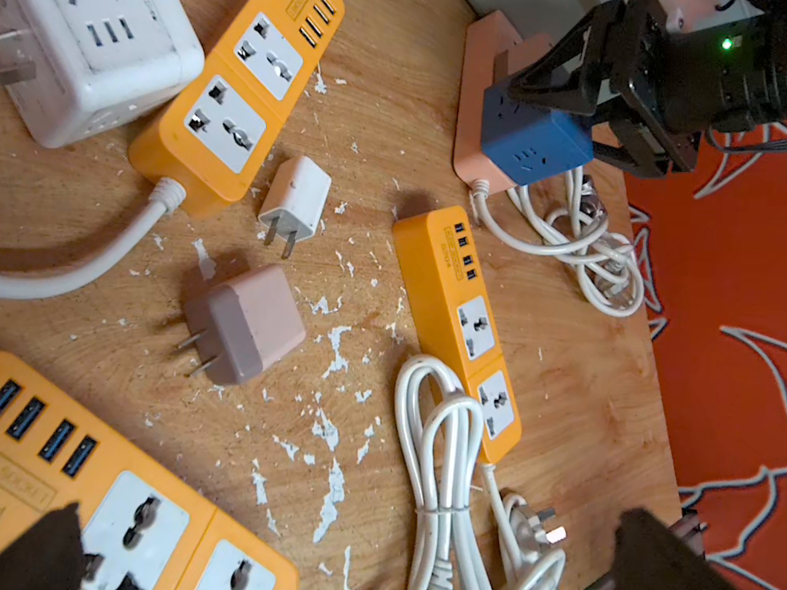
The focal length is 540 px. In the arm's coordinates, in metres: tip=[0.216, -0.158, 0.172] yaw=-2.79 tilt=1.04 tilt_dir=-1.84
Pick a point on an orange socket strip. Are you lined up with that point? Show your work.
Orange socket strip: pixel (5, 453)
Spot straight below the gripper: (80, 477)
Error right in the picture ≈ -0.023 m
Error up in the picture ≈ 0.009 m
Picture right, in the arm's axes = (cos(yaw), sin(yaw)) = (cos(-2.79), sin(-2.79)) = (-0.939, -0.344)
Picture up, in the arm's axes = (-sin(yaw), cos(yaw)) = (0.344, -0.939)
Move = error right · picture right + error up · picture up = -0.023 · (-0.939, -0.344) + 0.009 · (0.344, -0.939) = (0.025, -0.001) m
New position = tip + move = (0.216, -0.158) + (0.025, -0.001) = (0.241, -0.159) m
Length of the move = √(0.025² + (-0.001)²) = 0.025 m
Lined up (within 0.02 m)? 0.025 ≥ 0.02, so no
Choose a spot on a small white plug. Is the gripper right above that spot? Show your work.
Small white plug: pixel (297, 193)
Spot straight below the gripper: (80, 477)
Error right in the picture ≈ 0.093 m
Error up in the picture ≈ 0.121 m
Picture right, in the arm's axes = (cos(yaw), sin(yaw)) = (cos(-2.79), sin(-2.79)) = (-0.939, -0.344)
Picture up, in the arm's axes = (-sin(yaw), cos(yaw)) = (0.344, -0.939)
Move = error right · picture right + error up · picture up = 0.093 · (-0.939, -0.344) + 0.121 · (0.344, -0.939) = (-0.046, -0.146) m
New position = tip + move = (0.216, -0.158) + (-0.046, -0.146) = (0.170, -0.304) m
Length of the move = √((-0.046)² + (-0.146)²) = 0.153 m
Lined up (within 0.02 m)? 0.153 ≥ 0.02, so no
